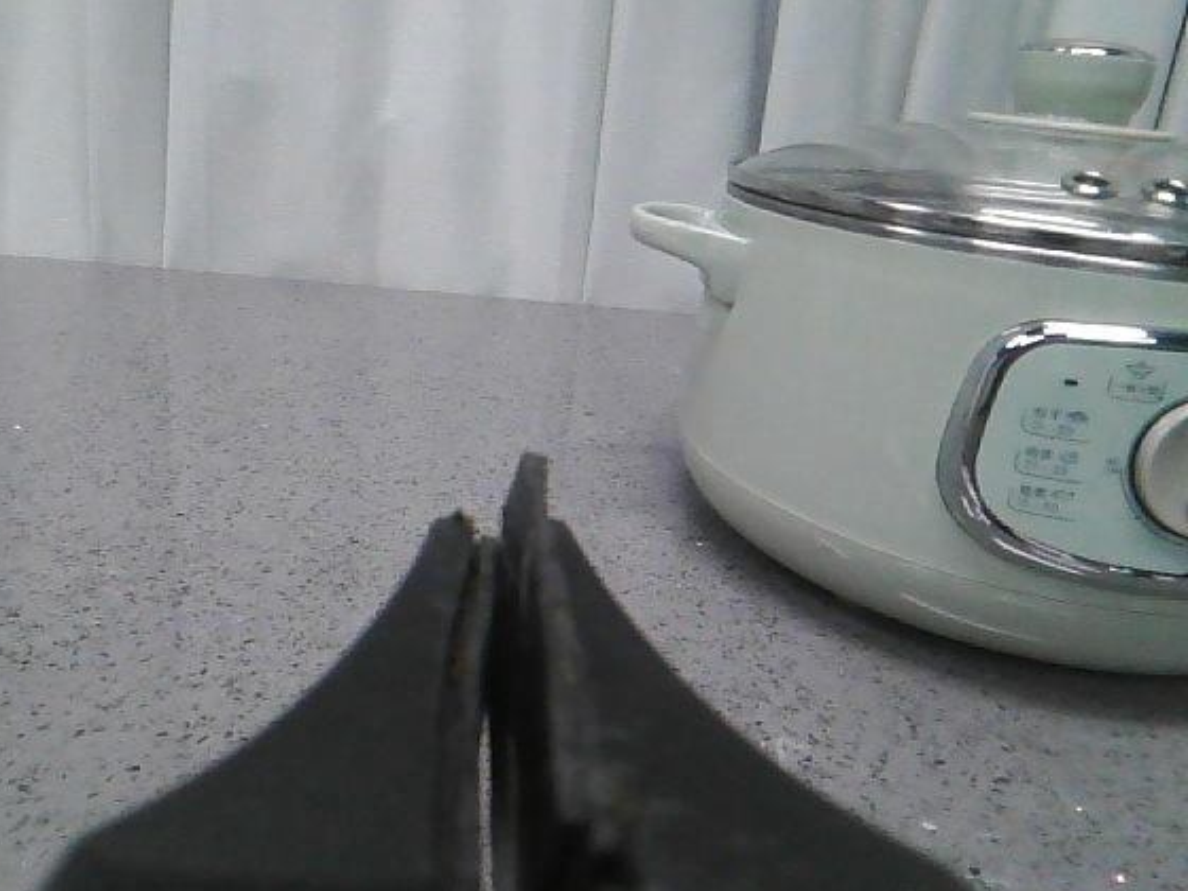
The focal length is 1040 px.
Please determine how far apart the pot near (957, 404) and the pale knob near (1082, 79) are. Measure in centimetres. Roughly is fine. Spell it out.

fourteen centimetres

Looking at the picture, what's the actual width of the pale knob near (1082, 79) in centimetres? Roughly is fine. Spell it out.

three centimetres

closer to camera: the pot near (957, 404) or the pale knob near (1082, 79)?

the pot

